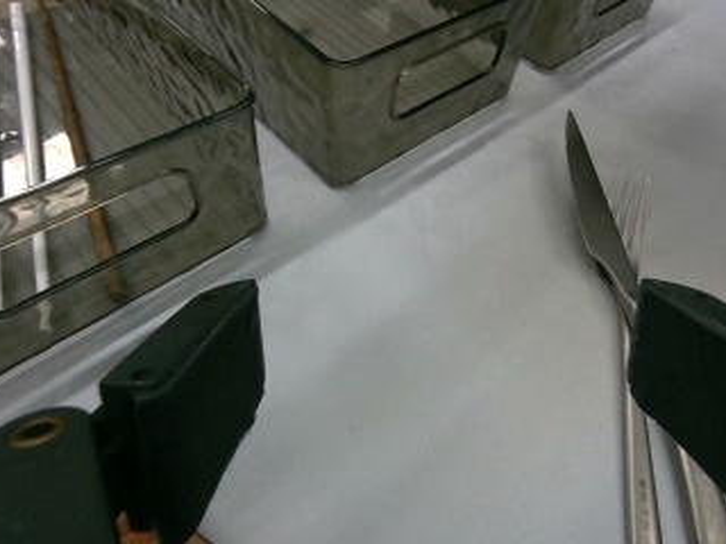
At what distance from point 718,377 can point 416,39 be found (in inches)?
7.65

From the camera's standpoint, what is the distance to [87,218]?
0.807ft

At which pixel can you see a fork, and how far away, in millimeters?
[640,198], 277 millimeters

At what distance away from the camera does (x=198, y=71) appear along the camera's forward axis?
0.728 feet

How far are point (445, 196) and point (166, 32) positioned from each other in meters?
0.15

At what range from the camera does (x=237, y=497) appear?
0.605 ft

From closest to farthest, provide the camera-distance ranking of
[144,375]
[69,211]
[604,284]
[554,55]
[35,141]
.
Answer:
[144,375], [69,211], [604,284], [35,141], [554,55]

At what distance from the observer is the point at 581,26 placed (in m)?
0.32

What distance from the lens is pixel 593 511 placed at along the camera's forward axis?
0.18 m

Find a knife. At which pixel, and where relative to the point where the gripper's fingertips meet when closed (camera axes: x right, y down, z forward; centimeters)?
[595,214], offset (10.1, -3.8, 13.3)

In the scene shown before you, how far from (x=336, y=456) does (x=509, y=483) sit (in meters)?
0.07

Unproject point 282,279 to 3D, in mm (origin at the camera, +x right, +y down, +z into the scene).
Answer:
(-37, 4, 237)

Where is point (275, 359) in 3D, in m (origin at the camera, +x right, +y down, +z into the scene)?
(-0.037, 0.037, 0.215)

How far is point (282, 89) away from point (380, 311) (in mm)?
122

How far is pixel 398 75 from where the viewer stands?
230 millimetres

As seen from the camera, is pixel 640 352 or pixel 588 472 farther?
pixel 588 472

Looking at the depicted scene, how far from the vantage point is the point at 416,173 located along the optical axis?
0.915 feet

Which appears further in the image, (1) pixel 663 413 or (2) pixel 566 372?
(2) pixel 566 372

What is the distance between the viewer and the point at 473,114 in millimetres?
308
